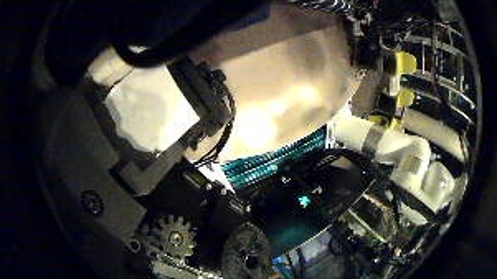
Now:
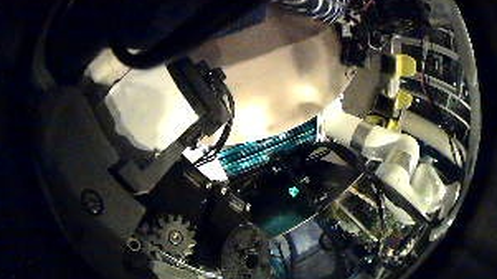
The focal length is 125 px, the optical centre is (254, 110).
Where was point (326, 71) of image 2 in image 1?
[335, 74]
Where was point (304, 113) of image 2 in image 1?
[314, 118]
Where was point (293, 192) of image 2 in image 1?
[303, 202]
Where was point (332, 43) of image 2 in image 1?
[341, 44]
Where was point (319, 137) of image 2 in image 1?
[329, 143]
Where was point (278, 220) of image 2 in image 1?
[290, 233]
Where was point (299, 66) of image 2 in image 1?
[308, 69]
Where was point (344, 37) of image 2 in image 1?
[354, 36]
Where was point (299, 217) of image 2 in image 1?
[312, 228]
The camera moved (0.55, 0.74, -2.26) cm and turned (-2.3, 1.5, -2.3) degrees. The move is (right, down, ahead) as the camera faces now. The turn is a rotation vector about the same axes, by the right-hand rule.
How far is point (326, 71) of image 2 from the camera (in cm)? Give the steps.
In image 1: (335, 74)
Lens distortion: too large to triangulate
Estimated depth: about 26.1 cm
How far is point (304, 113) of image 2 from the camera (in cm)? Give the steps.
In image 1: (314, 118)
Lens distortion: small
Corrected for the turn = (314, 118) rotated by (2.3, -1.5, 2.3) degrees = (310, 115)
Shift in x = 310 - 304 = 6 px, too small to triangulate
Estimated depth: about 27.3 cm
